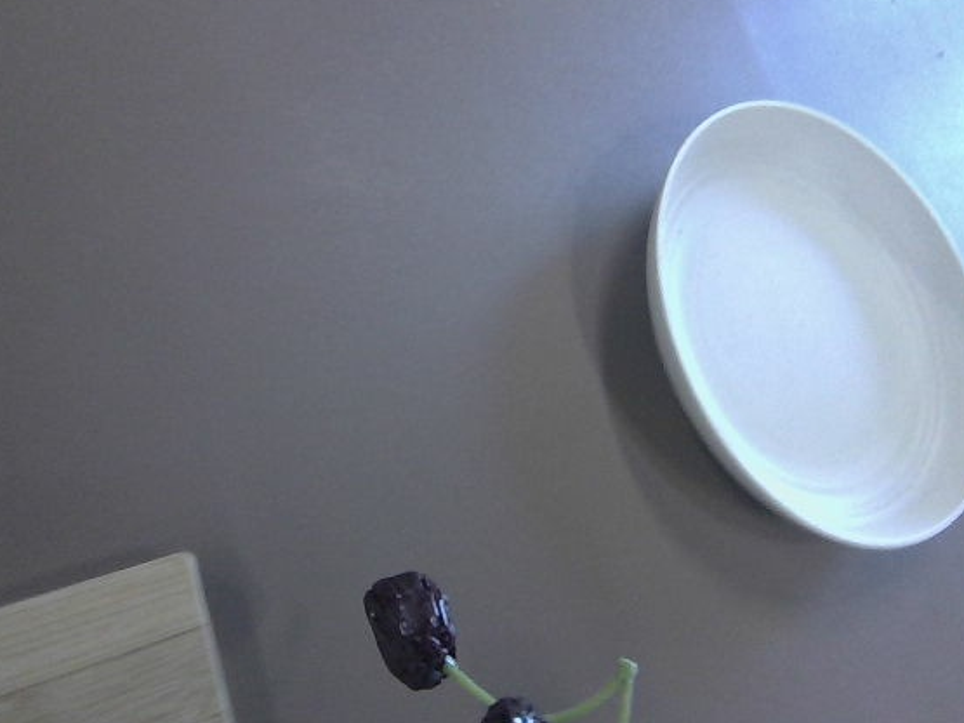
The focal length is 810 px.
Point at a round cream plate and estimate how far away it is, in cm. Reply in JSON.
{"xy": [825, 325], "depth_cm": 37.4}
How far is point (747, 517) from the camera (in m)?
0.33
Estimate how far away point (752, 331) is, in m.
0.35
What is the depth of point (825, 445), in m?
0.35
